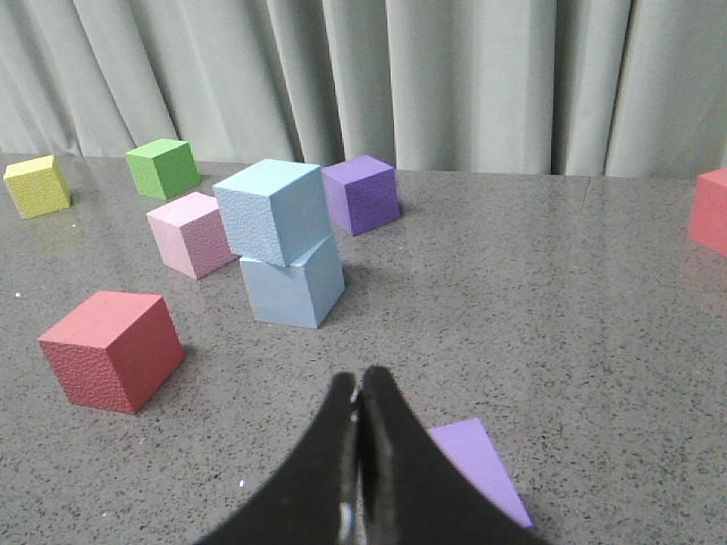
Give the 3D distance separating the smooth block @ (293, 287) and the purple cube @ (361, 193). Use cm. 16.8 centimeters
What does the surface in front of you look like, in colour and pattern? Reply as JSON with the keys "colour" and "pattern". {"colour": "grey", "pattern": "speckled"}
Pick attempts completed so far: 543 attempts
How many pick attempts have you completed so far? I have completed 543 pick attempts so far.
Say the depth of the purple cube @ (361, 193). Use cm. 57.1 centimeters
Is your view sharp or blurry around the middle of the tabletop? Mostly sharp
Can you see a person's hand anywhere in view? No, none visible
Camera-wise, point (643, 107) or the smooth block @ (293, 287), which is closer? the smooth block @ (293, 287)
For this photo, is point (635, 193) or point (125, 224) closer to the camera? point (635, 193)
